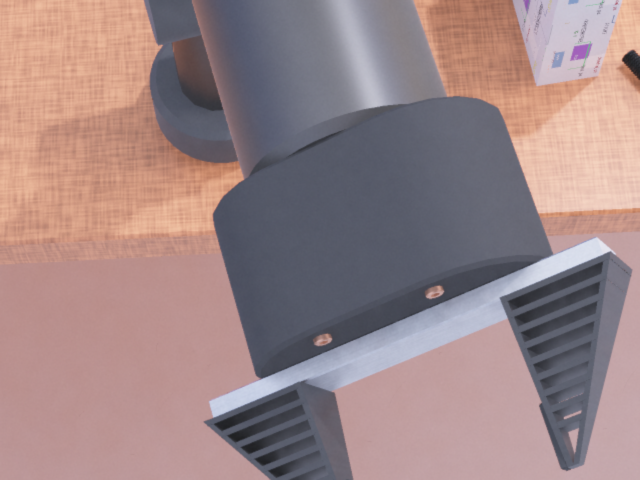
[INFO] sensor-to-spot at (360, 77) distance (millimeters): 417
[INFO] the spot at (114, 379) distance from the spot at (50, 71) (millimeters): 609
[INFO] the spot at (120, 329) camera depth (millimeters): 1470
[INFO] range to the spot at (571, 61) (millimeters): 862
